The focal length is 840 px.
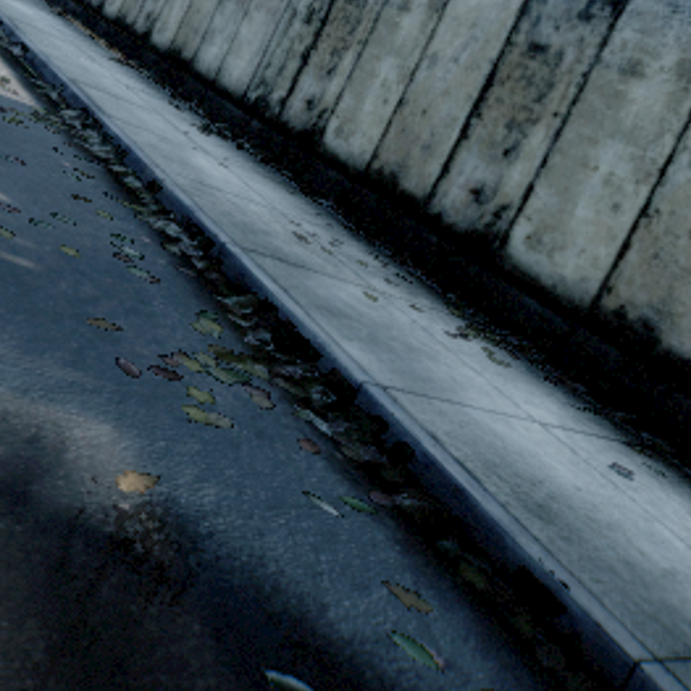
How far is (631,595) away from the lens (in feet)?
12.0

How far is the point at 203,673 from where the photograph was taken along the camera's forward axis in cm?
238

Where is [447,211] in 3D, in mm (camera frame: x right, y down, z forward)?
(1058, -1414, 8577)

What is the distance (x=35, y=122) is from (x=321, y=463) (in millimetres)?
5412

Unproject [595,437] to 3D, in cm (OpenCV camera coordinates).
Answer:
(165, 56, 579)

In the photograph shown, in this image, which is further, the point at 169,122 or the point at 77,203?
the point at 169,122

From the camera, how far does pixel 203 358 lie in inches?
171

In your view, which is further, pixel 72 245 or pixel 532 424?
pixel 532 424

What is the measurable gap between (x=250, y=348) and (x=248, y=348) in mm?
27

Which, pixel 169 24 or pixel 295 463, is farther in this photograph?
pixel 169 24

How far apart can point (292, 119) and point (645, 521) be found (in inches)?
317

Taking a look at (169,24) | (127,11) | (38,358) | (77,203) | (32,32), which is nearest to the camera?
(38,358)

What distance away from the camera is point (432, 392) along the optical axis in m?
4.94

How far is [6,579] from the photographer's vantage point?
233 centimetres

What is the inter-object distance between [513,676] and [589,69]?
5.94 metres

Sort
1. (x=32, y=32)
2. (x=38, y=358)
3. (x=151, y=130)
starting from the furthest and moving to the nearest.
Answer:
(x=32, y=32)
(x=151, y=130)
(x=38, y=358)

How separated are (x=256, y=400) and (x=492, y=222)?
4.57m

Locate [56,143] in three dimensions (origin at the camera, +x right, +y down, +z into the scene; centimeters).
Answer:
(-258, -182, 729)

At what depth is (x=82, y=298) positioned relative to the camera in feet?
14.1

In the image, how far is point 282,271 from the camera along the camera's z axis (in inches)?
233

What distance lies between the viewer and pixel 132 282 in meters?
4.87

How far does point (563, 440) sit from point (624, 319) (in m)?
1.90

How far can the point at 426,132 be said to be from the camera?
29.7ft
